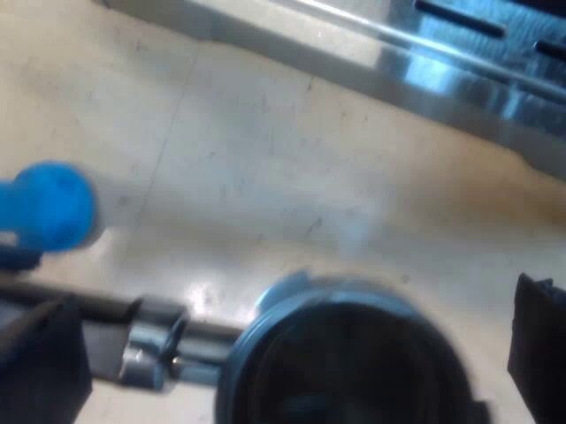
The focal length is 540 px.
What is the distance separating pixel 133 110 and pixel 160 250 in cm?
7.8

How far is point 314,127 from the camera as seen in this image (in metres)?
0.28

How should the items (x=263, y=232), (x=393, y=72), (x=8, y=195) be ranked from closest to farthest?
(x=393, y=72) → (x=8, y=195) → (x=263, y=232)

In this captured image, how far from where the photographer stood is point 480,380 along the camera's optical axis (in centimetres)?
26.2

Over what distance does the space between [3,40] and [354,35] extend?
21.5 centimetres

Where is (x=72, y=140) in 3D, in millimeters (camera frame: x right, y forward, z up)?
(-122, 305, 45)

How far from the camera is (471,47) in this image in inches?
8.16

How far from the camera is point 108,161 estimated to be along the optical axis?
11.85 inches

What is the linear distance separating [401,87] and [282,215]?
0.09 m

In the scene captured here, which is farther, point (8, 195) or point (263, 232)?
point (263, 232)

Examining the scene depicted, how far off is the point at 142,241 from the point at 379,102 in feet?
0.48

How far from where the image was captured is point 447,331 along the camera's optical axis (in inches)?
10.44

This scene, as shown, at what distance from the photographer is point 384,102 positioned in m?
0.27

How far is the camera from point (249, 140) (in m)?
0.28

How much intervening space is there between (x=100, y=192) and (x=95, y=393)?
11.3 centimetres

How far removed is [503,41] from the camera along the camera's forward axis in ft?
0.67

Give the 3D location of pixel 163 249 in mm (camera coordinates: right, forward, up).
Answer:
(-70, 295, -15)

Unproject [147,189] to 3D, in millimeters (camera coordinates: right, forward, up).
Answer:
(-79, 297, 18)

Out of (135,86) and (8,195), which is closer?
(8,195)

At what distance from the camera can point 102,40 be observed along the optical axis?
300 millimetres

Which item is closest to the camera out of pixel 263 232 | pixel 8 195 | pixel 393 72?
pixel 393 72

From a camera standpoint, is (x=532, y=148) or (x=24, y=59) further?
(x=24, y=59)

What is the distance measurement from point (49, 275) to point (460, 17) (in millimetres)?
250
